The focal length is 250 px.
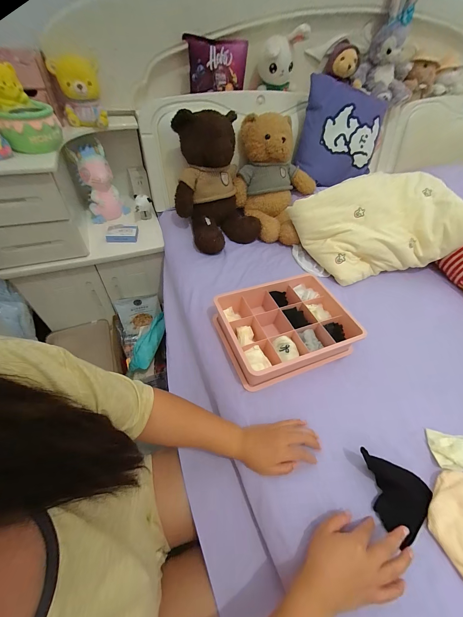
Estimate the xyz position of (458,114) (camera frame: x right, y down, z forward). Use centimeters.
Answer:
(117.3, -100.2, 128.6)

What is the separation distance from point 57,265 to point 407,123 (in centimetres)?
164.1

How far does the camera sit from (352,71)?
943mm

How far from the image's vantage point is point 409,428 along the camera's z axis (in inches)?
20.04

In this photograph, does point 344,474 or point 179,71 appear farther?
point 179,71

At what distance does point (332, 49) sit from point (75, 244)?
3.894 ft

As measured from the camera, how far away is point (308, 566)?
1.110 feet

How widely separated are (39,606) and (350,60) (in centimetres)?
148.9

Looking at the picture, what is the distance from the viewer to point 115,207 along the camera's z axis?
94.5 cm

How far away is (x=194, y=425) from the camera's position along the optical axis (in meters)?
0.433

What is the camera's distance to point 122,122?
854 millimetres

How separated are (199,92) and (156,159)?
256 mm

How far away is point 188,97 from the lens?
0.820m

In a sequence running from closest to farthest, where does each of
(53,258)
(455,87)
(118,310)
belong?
(53,258), (118,310), (455,87)

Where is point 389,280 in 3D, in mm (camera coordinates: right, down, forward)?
(513, -92, 805)

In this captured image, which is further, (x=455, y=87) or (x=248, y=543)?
(x=455, y=87)

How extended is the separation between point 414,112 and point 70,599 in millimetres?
1795

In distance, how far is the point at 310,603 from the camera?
30.8 cm

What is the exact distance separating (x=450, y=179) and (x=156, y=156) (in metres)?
1.306

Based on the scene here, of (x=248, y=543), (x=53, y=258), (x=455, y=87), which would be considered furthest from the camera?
(x=455, y=87)

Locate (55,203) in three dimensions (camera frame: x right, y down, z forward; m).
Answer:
(-0.469, -0.278, 0.660)

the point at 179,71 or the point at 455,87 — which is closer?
the point at 179,71

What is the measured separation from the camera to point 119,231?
2.862ft
